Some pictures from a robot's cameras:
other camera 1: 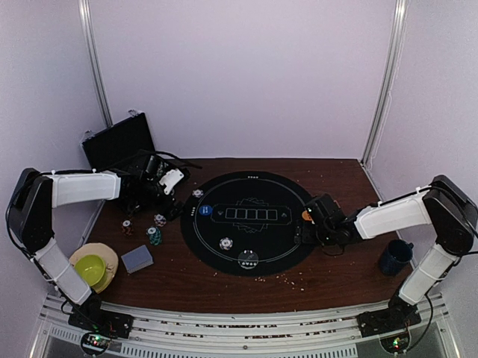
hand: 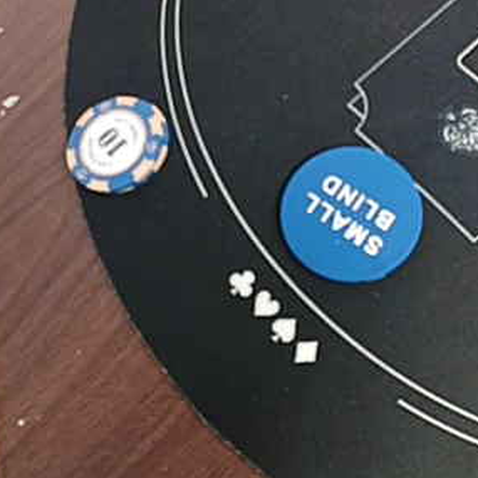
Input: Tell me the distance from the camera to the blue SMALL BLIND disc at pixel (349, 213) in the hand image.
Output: 7.4 inches
